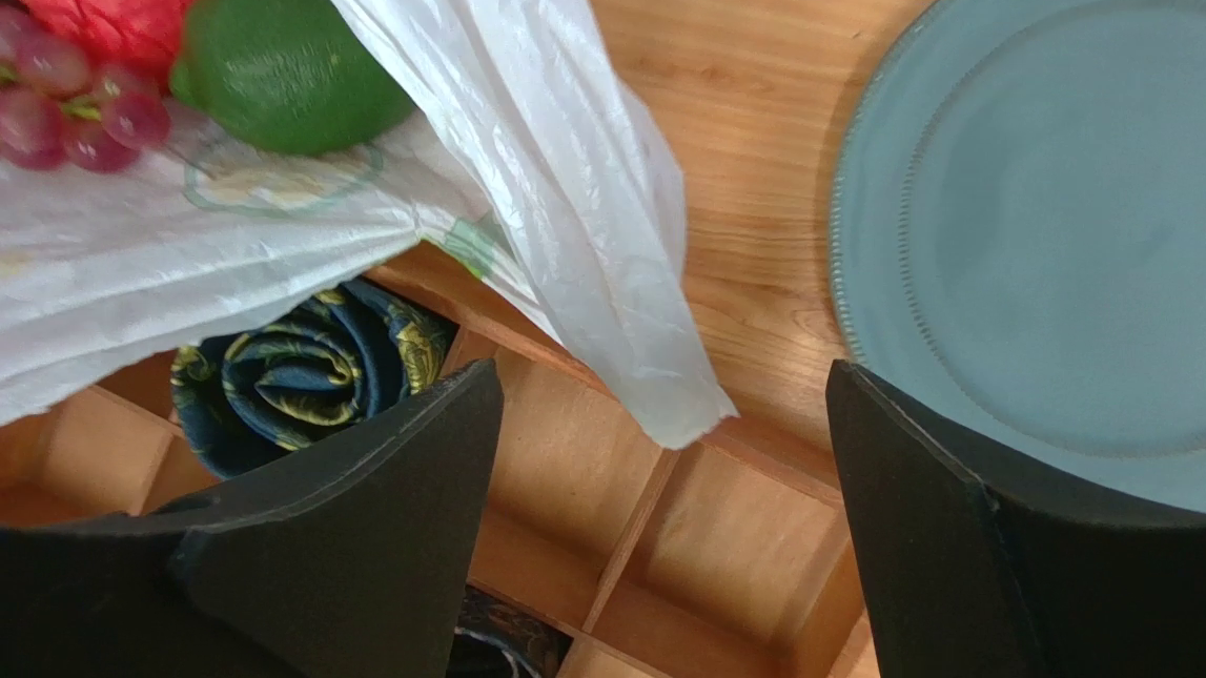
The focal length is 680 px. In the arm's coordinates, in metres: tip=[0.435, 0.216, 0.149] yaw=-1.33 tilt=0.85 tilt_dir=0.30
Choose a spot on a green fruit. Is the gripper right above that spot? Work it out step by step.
Green fruit: pixel (278, 72)
Where the gripper would land: (685, 330)
Error right in the image: about -0.128 m
Error up in the image: about 0.089 m
Image right, in the arm's axes = (cos(yaw), sin(yaw)) = (cos(-1.33), sin(-1.33)) = (0.238, -0.971)
Image up, in the arm's axes = (-sin(yaw), cos(yaw)) = (0.971, 0.238)
Move = error right * image right + error up * image up = -0.128 * (0.238, -0.971) + 0.089 * (0.971, 0.238) = (0.056, 0.145) m
New position = tip + move = (0.435, 0.216) + (0.056, 0.145) = (0.491, 0.361) m
Distance to move = sqrt(0.056^2 + 0.145^2) = 0.155 m
Lined up (within 0.02 m)? 0.155 >= 0.02, so no
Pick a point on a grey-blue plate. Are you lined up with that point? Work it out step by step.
Grey-blue plate: pixel (1090, 190)
Where the gripper would land: (685, 330)
Error right in the image: about 0.152 m
Error up in the image: about 0.053 m
Image right, in the arm's axes = (cos(yaw), sin(yaw)) = (cos(-1.33), sin(-1.33)) = (0.238, -0.971)
Image up, in the arm's axes = (-sin(yaw), cos(yaw)) = (0.971, 0.238)
Move = error right * image right + error up * image up = 0.152 * (0.238, -0.971) + 0.053 * (0.971, 0.238) = (0.088, -0.135) m
New position = tip + move = (0.435, 0.216) + (0.088, -0.135) = (0.523, 0.081) m
Distance to move = sqrt(0.088^2 + (-0.135)^2) = 0.161 m
Lined up (within 0.02 m)? 0.161 >= 0.02, so no
